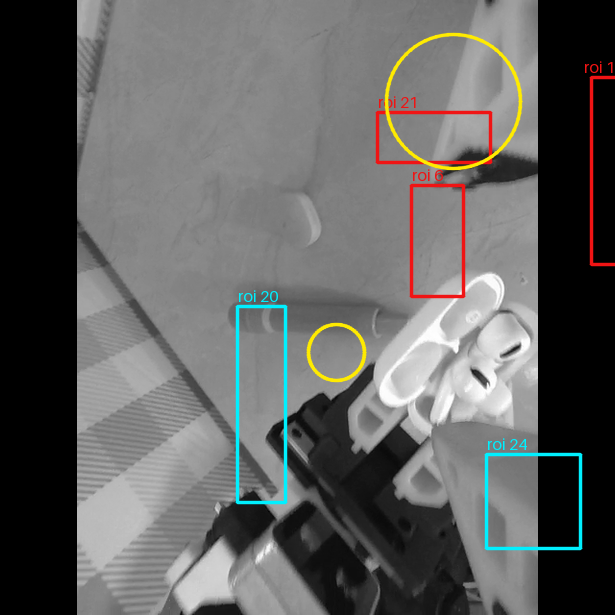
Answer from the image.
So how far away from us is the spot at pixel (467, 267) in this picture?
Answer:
About 337 millimeters.
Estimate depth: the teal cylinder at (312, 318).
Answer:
Its depth is about 421 millimeters.
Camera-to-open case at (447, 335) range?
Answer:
I'd estimate 134 millimeters.
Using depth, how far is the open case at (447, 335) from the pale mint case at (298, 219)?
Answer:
Estimated: 281 millimeters.
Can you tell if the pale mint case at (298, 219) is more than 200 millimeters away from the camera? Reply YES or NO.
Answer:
YES
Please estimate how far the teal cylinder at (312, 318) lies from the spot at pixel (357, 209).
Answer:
About 127 millimeters.
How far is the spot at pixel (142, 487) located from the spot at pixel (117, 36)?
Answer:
Looks like 627 millimeters.
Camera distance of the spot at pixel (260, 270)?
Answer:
It's about 479 millimeters away.
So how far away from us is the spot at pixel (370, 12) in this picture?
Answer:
Estimated at 307 millimeters.
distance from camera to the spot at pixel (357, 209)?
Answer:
Depth: 376 millimeters.
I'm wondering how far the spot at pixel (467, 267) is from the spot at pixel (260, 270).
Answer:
About 248 millimeters.
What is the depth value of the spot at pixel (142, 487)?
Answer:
It's roughly 578 millimeters from the lens.
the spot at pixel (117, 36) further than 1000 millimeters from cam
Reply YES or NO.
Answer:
NO
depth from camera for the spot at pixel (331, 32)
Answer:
Looks like 329 millimeters.
